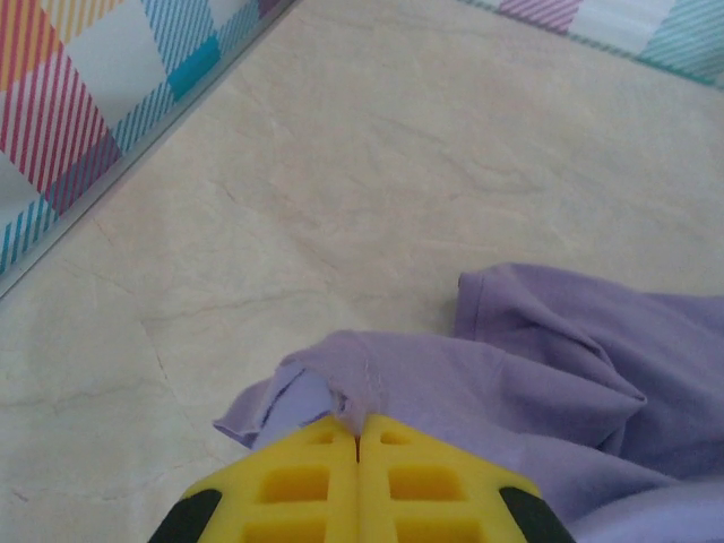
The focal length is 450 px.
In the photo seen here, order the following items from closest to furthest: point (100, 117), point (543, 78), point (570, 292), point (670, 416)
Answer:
point (670, 416)
point (570, 292)
point (100, 117)
point (543, 78)

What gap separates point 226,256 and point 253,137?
0.127 metres

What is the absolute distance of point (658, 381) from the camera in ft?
0.898

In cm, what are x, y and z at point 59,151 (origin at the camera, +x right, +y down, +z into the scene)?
(-25.3, -10.4, 37.6)

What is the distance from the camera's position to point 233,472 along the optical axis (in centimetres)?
6.8

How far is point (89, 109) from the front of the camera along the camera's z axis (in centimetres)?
38.7

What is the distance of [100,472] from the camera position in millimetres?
271

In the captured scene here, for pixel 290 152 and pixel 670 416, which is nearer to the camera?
pixel 670 416

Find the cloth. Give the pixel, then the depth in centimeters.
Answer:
(543, 373), 27.0 centimeters

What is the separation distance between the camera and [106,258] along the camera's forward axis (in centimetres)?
33.9

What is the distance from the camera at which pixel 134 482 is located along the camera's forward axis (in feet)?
0.883

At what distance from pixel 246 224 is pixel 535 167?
268 millimetres

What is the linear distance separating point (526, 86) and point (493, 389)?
347 millimetres

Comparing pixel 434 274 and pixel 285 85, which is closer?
pixel 434 274

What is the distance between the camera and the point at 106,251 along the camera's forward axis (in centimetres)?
34.2

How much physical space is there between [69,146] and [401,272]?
0.307 meters

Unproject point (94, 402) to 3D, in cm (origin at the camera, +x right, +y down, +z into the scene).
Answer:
(-17.2, 8.5, 28.9)

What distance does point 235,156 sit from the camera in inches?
15.53
